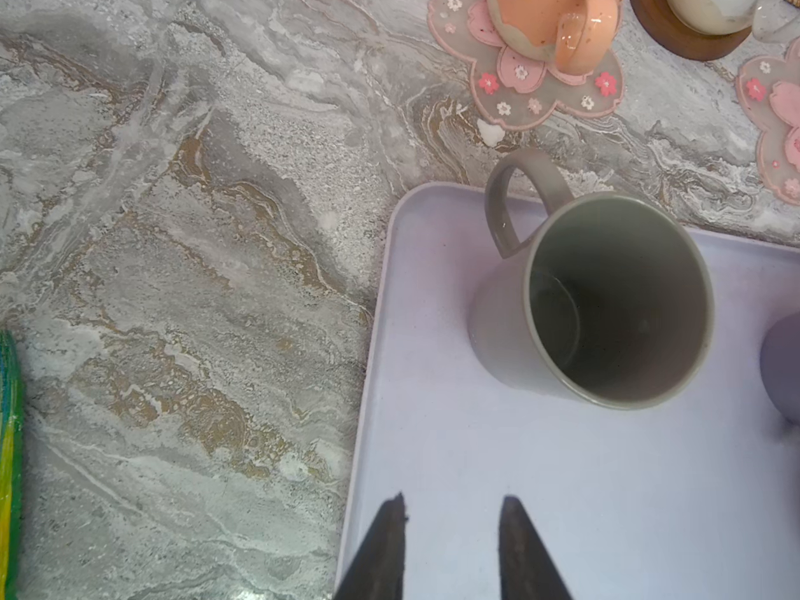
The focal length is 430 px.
the pink flower coaster at <519, 87> side relative to gripper (left/right)	right
sideways move to the dark brown coaster at <693, 45> (metres; positive means right)	+0.192
the grey cup at <591, 310> separation from fingertips (metres)	0.191
Image-frame vertical shift to point the gripper at the dark brown coaster at <693, 45>	up
the dark brown coaster at <693, 45> approach depth from the fingertips (metres)	0.310
